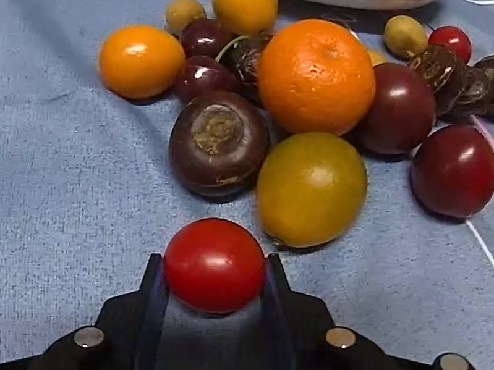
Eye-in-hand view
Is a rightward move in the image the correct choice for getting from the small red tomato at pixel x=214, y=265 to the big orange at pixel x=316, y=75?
yes

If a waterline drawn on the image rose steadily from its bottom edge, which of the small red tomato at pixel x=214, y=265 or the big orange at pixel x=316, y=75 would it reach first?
the small red tomato

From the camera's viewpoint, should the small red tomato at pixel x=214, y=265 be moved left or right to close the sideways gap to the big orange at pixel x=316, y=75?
right

